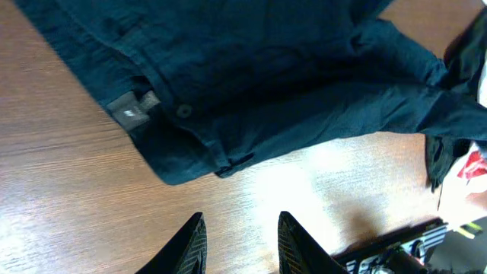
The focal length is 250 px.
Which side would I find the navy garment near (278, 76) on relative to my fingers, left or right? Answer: right
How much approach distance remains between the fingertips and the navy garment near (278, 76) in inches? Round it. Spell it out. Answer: ten inches
